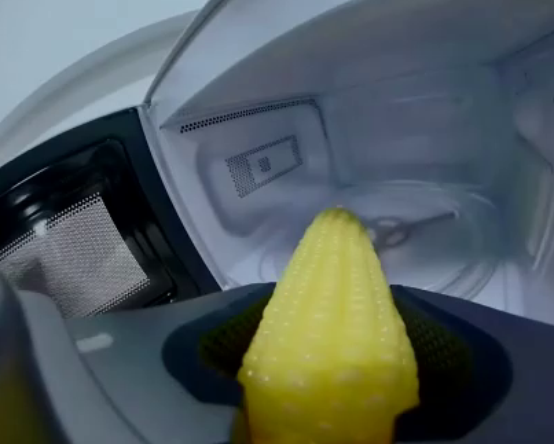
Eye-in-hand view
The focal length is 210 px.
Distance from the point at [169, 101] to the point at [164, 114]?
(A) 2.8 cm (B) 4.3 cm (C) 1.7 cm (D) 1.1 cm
A
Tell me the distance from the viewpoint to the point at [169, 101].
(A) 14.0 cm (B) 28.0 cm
A
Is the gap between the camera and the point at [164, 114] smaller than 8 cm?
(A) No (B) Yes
A
